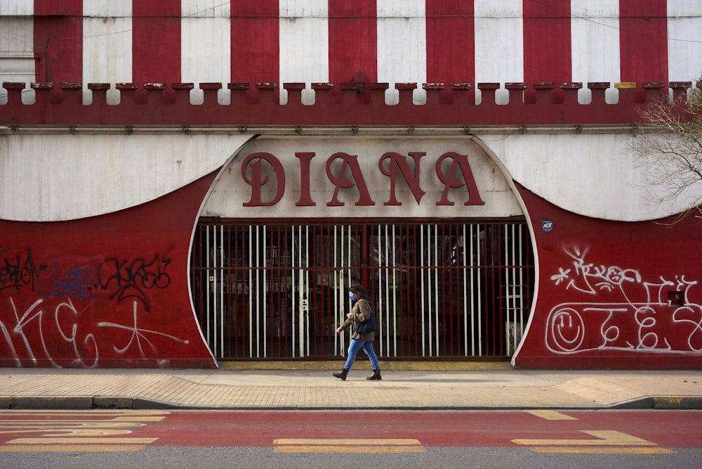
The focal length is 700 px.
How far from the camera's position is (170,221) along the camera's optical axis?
1302 centimetres

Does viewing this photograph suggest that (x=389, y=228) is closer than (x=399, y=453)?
No

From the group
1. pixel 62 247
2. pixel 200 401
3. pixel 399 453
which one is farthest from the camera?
pixel 62 247

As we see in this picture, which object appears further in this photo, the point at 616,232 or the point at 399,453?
the point at 616,232

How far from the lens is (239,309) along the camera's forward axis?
1395 centimetres

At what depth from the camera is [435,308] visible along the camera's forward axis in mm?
13930

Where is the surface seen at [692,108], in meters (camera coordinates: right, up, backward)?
(5.80, 2.14, -11.93)

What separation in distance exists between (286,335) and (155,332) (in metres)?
2.47

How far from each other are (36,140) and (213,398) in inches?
244

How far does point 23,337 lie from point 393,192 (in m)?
7.30

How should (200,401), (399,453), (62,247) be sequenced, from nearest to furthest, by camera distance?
(399,453) → (200,401) → (62,247)

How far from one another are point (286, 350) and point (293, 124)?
436cm

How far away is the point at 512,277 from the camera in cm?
1416

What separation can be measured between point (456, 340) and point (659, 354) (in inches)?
149

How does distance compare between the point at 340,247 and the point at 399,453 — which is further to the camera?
the point at 340,247

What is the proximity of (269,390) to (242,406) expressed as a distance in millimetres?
1273

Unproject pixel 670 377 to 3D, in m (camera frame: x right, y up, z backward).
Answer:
(5.53, -2.47, -12.16)

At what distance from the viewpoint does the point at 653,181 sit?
13211mm

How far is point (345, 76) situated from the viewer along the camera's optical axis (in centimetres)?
1431

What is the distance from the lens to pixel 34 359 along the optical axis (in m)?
12.8

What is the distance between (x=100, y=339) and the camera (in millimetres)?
12859

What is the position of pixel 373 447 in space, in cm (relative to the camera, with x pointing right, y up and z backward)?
(23, -220, -725)

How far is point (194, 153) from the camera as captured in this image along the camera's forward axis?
13.1 m
